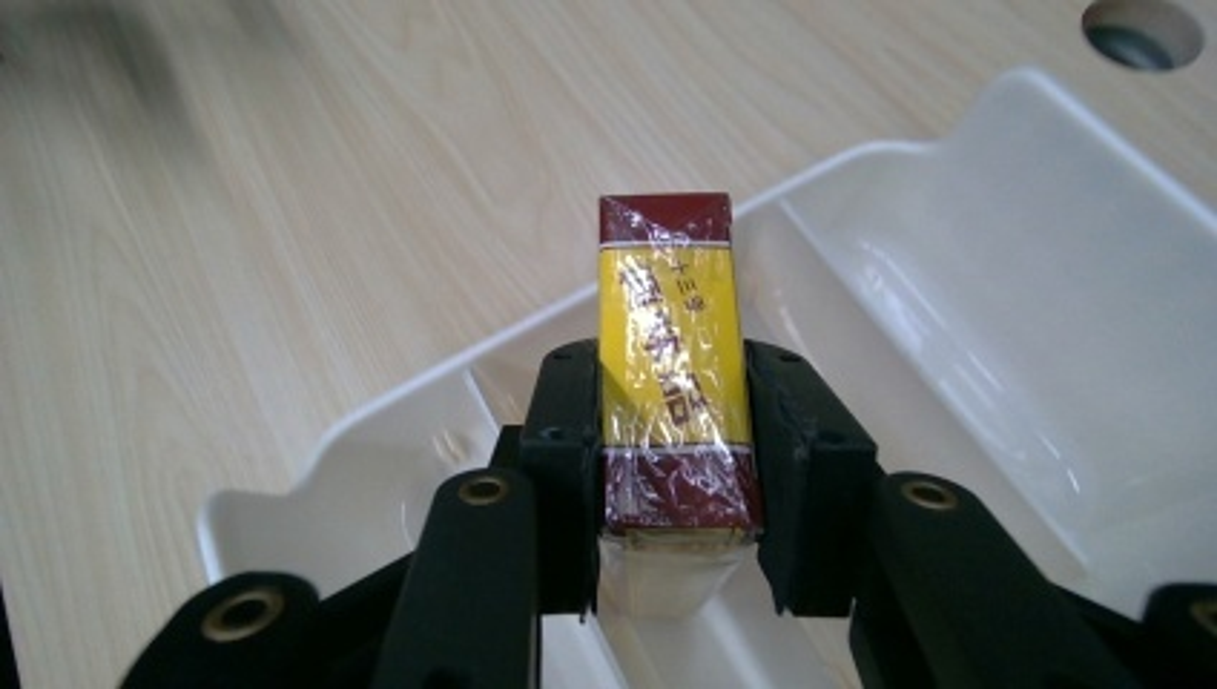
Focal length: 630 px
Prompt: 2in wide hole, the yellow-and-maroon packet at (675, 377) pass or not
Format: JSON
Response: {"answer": true}

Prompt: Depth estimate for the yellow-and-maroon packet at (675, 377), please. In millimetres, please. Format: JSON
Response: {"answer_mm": 89}

